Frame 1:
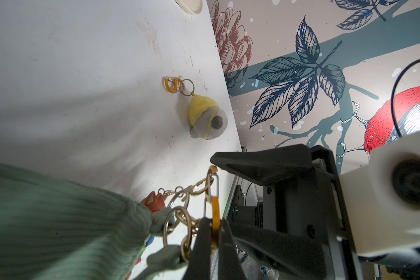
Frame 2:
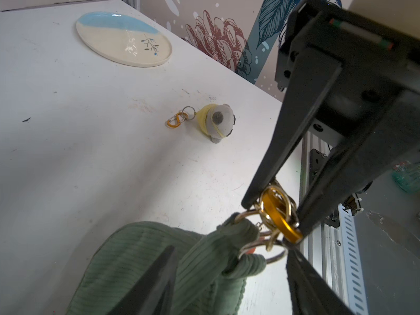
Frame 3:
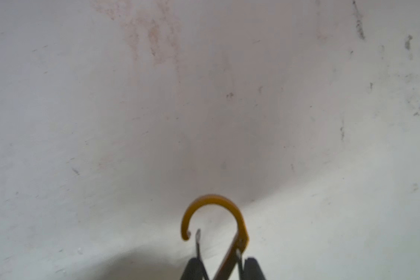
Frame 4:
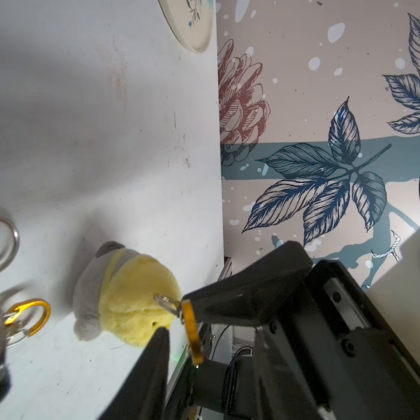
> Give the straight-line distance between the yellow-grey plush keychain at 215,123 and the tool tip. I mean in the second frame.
0.262 m
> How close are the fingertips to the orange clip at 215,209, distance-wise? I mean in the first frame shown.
0.010 m
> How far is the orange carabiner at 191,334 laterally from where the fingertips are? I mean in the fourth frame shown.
0.009 m left
